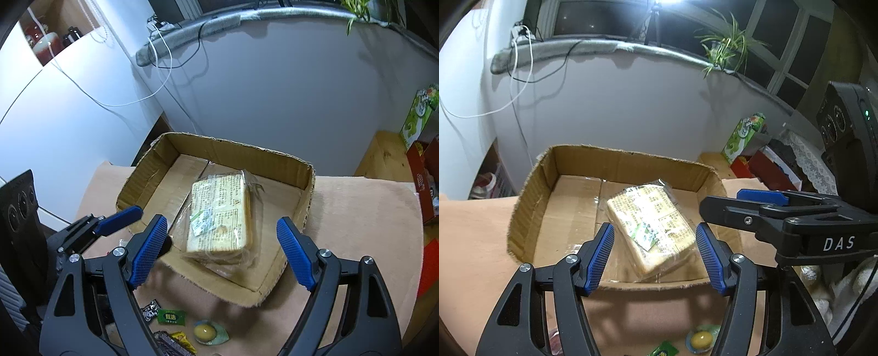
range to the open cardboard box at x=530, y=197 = 6.4 inches
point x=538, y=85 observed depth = 14.9 inches
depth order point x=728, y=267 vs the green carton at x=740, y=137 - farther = the green carton at x=740, y=137
